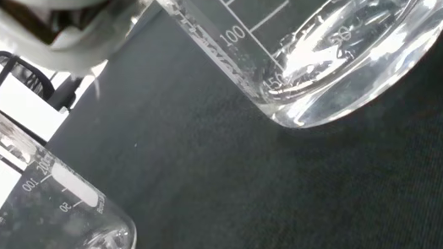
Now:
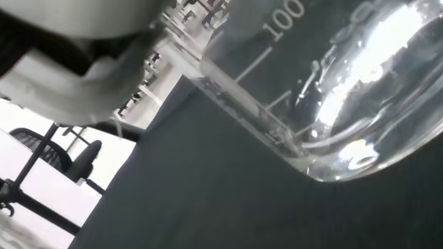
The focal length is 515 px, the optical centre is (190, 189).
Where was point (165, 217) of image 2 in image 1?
[122, 120]
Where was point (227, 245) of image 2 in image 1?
[167, 135]
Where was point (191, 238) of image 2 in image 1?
[140, 134]
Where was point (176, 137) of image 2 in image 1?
[142, 51]
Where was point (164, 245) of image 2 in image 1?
[117, 142]
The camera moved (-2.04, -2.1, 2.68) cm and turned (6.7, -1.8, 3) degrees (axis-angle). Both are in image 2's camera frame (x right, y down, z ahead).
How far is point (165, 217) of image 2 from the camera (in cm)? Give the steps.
Match in image 1: (122, 120)
Lens distortion: small
Corrected for the turn = (122, 120) rotated by (-6.7, 1.8, -3) degrees = (137, 184)
Parallax in y = 184 - 217 = -33 px
Pixels from centre = 184 - 189 = -5 px
Depth = (focal length * move down - pixels from centre * move ahead) / parallax = (515 * (-2.1) - (-5) * 2.68) / (-33) = (-1081.5 - (-13.4)) / (-33) = -1068.1 / (-33) = 32.4 cm
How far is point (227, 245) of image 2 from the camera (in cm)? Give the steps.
Match in image 1: (167, 135)
Lens distortion: small
Corrected for the turn = (167, 135) rotated by (-6.7, 1.8, -3) degrees = (182, 196)
Parallax in y = 196 - 245 = -49 px
Pixels from centre = 196 - 189 = 7 px
Depth = (focal length * move down - pixels from centre * move ahead) / parallax = (515 * (-2.1) - 7 * 2.68) / (-49) = (-1081.5 - 18.76) / (-49) = -1100.26 / (-49) = 22.5 cm
